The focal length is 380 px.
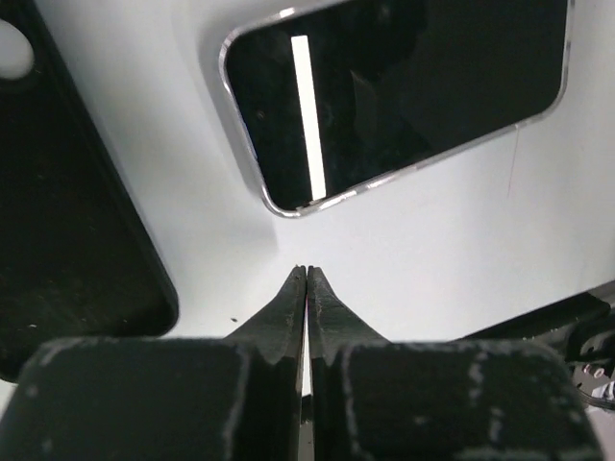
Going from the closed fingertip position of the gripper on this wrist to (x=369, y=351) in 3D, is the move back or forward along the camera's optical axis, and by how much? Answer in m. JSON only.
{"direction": "back", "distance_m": 0.116}

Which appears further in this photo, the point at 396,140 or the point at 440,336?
the point at 440,336

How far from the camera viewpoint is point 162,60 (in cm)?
12.8

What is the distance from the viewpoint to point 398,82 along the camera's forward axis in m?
0.148

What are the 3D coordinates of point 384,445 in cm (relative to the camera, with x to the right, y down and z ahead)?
(0.6, 1.7, 2.9)

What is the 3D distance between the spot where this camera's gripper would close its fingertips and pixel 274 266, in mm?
28

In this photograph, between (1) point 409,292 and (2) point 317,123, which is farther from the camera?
(1) point 409,292

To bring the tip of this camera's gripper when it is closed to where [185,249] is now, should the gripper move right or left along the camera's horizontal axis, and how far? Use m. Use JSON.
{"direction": "left", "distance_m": 0.049}

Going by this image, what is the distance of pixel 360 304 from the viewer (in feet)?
0.657

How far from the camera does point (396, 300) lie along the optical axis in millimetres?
207

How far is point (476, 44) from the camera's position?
0.152m

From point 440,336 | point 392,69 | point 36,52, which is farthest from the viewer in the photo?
point 440,336

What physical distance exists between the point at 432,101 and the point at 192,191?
0.348 feet

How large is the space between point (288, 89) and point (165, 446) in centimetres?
12.9

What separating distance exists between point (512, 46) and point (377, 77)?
0.065 m

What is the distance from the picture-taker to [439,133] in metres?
0.165

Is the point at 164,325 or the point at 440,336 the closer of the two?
the point at 164,325

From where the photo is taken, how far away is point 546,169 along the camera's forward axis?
0.656 feet

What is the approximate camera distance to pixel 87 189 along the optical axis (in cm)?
13.1

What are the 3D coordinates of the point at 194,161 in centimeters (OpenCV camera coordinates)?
(-4.3, -2.6, 14.4)

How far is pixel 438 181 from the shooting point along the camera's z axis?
0.182m

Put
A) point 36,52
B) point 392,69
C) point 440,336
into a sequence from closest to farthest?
point 36,52, point 392,69, point 440,336

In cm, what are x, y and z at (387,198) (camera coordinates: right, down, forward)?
(3.8, -1.5, 17.7)

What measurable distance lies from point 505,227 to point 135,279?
0.191 m

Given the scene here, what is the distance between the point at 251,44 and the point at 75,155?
71 mm

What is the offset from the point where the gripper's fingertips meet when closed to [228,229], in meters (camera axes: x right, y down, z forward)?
(-0.032, -0.018, 0.010)

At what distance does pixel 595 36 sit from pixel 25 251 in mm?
260
